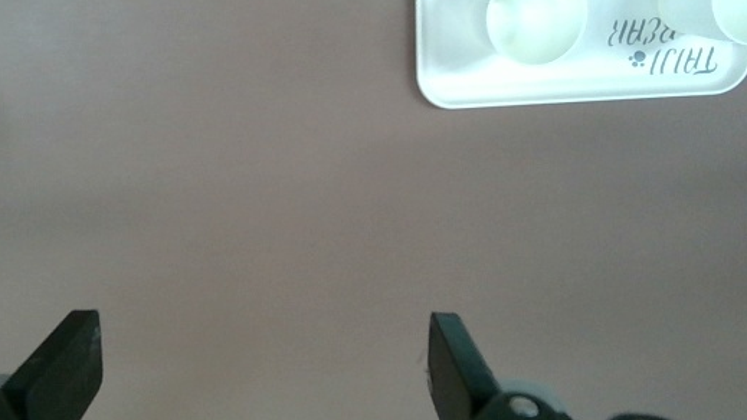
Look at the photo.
(1) If the cup must leave the photo by the nearest side, which way does it travel, left or right?
Solution: right
(2) Going to the cup and then back again, does the gripper move rightward first, in the camera's view?
Solution: yes
